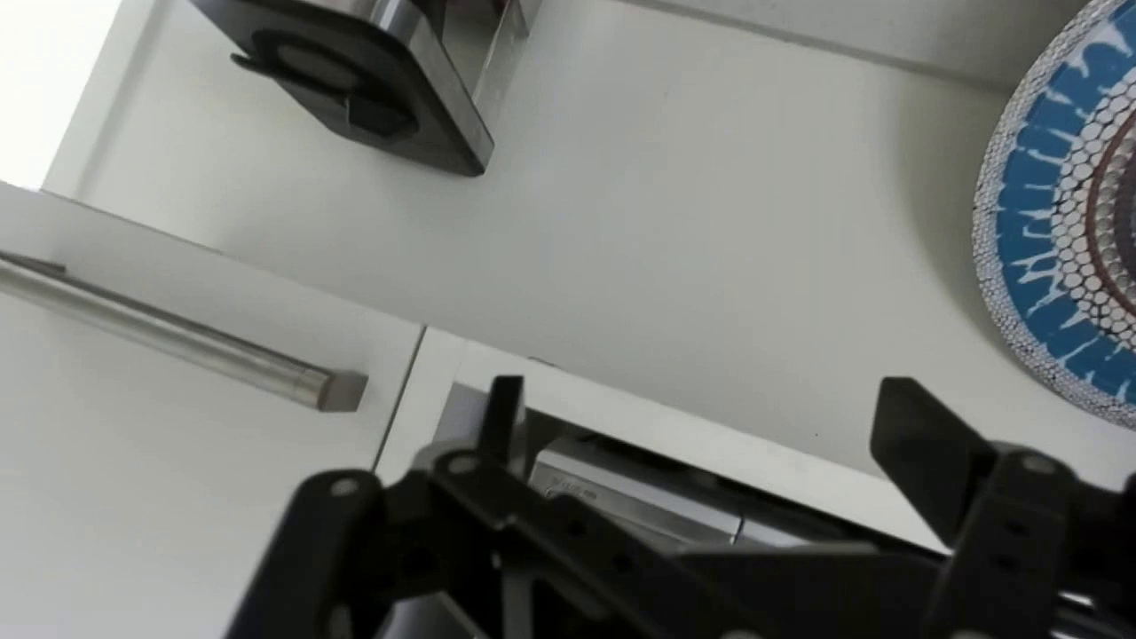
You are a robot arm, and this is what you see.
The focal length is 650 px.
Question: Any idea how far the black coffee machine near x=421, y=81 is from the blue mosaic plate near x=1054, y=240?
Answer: Around 52.2 centimeters

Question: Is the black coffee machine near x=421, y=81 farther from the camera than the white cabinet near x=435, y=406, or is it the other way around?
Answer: The black coffee machine

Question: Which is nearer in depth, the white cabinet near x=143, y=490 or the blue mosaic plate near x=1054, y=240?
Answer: The white cabinet

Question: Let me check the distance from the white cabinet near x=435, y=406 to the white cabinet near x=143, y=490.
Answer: Around 13.4 centimeters

